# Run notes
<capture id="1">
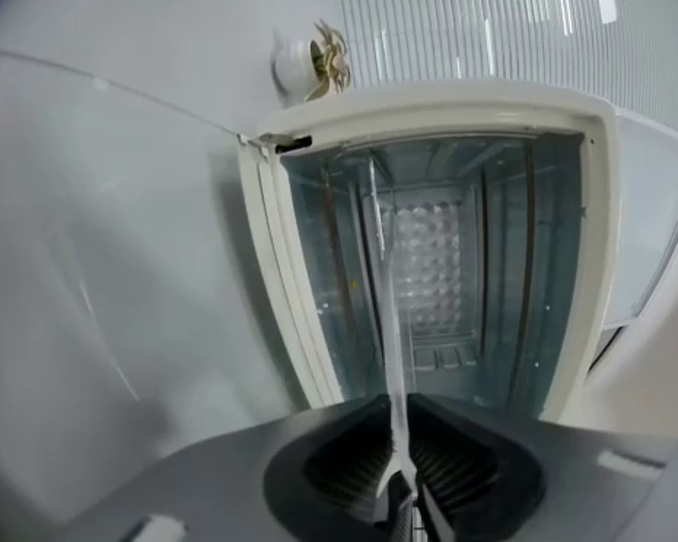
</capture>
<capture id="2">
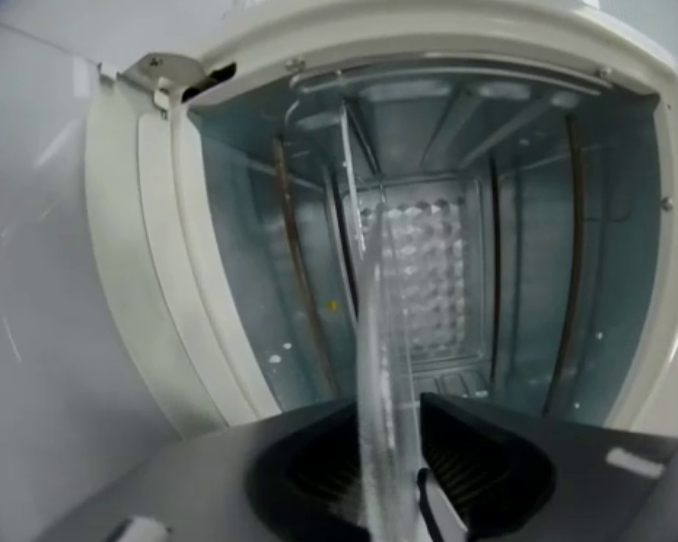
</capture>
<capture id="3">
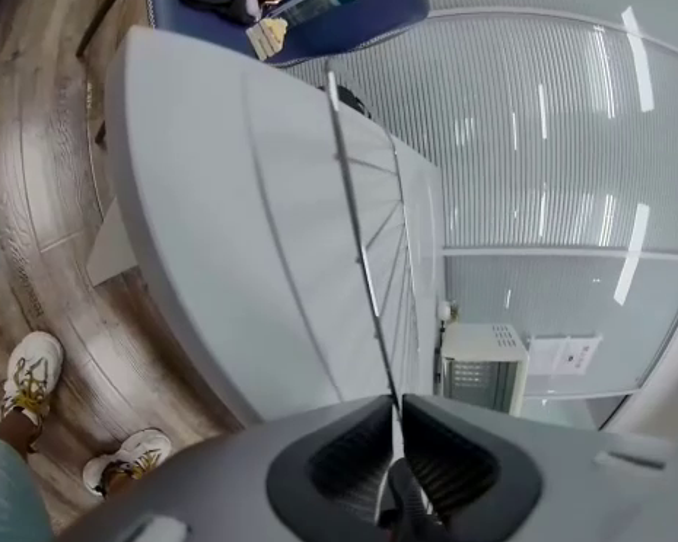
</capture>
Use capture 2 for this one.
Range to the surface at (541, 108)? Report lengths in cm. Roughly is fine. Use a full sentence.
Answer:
The photo places the surface at (541, 108) at a depth of 7cm.
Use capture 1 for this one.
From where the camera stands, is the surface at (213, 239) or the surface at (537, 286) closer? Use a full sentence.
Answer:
Between the surface at (537, 286) and the surface at (213, 239), the nearer to the camera turns out to be the surface at (213, 239).
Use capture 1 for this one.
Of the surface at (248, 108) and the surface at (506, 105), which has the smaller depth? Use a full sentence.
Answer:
Comparing the surface at (248, 108) and the surface at (506, 105), the smaller distance from the camera belongs to the surface at (506, 105).
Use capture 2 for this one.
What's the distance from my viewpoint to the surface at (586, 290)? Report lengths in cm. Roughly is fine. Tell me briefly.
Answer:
From the lens, the surface at (586, 290) is about 9cm away.
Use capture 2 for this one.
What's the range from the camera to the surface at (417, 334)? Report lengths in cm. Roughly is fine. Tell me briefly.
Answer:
The depth of the surface at (417, 334) is 32cm.
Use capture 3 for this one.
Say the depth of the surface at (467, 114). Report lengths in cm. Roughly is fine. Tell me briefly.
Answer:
The surface at (467, 114) lies at roughly 68cm from the camera.
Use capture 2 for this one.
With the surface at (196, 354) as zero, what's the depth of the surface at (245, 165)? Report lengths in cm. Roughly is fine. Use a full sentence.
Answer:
Seen from the camera, the surface at (245, 165) lies further off than the surface at (196, 354) by about 6cm.
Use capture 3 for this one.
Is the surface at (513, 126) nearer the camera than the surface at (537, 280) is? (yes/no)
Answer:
Yes
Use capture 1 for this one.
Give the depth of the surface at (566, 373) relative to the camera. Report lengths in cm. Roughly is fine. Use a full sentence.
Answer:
Relative to the camera, the surface at (566, 373) sits at a depth of 11cm.
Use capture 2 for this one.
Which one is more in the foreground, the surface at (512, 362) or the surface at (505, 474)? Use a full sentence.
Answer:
Depth-wise, of the surface at (512, 362) and the surface at (505, 474), the nearer is the surface at (505, 474).
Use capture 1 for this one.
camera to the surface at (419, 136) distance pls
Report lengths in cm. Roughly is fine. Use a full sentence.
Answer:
Seen from the camera, the surface at (419, 136) lies at a depth of 13cm.
